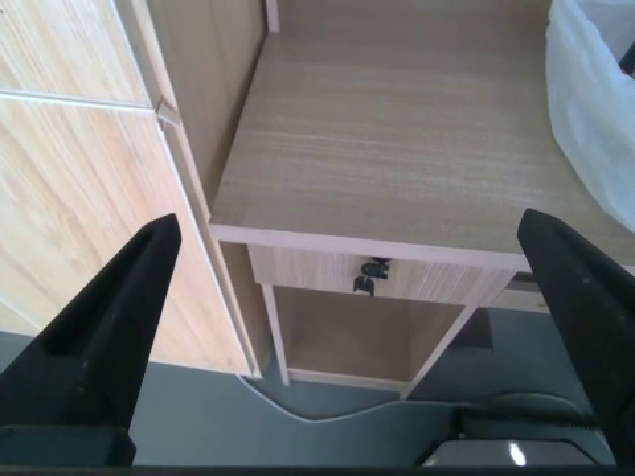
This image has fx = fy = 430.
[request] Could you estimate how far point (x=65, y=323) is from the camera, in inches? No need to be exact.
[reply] 3 in
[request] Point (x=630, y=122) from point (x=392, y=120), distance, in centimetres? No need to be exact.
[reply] 22 cm
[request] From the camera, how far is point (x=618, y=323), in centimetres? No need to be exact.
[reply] 9 cm
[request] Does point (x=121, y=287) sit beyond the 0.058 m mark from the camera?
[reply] Yes
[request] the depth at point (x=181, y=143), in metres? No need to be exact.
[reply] 0.39 m
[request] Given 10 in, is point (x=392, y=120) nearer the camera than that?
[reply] No
